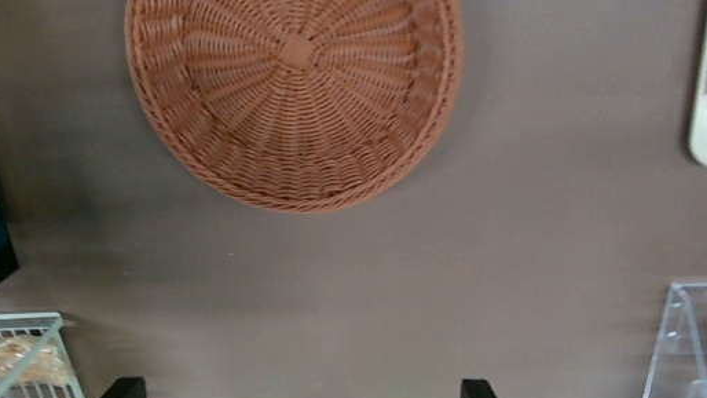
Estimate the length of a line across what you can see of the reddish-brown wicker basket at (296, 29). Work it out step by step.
Actual size ~ 29.2 cm
Edges: (127, 45), (461, 45)
Size in the image = 461 - 127 = 334 px
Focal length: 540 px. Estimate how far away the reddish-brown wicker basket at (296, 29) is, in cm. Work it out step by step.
Depth = focal length * actual size / size in the image = 540 * 29.2 / 334 = 47.2 cm
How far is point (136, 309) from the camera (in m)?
0.662
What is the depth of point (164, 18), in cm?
48.2
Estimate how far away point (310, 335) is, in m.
0.663
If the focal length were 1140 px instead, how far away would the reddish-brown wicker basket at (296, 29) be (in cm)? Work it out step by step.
Depth = focal length * actual size / size in the image = 1140 * 29.2 / 334 = 99.7 cm
